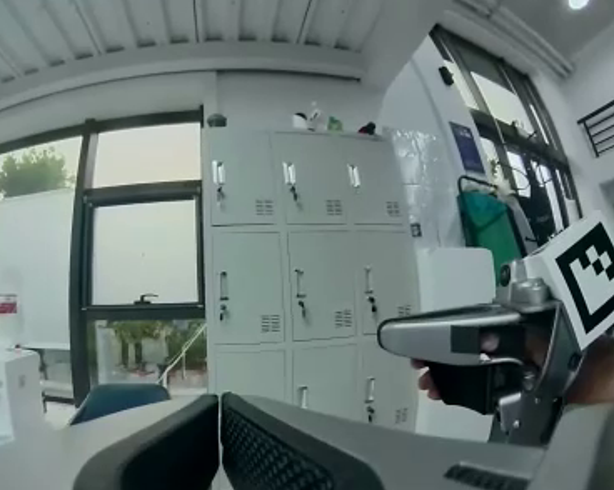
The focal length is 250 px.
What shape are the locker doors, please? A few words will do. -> Upright rectangles
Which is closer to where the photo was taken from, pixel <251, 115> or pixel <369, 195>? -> pixel <369, 195>
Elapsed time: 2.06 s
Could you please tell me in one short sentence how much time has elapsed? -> The elapsed time is 2.06 s.
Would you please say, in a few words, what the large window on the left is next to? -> The grey lockers
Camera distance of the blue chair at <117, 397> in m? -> 0.63 m
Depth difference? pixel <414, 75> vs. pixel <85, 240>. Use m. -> 1.06 m
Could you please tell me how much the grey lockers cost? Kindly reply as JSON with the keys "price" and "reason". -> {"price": null, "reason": "The price of the lockers can't be told from the photo."}
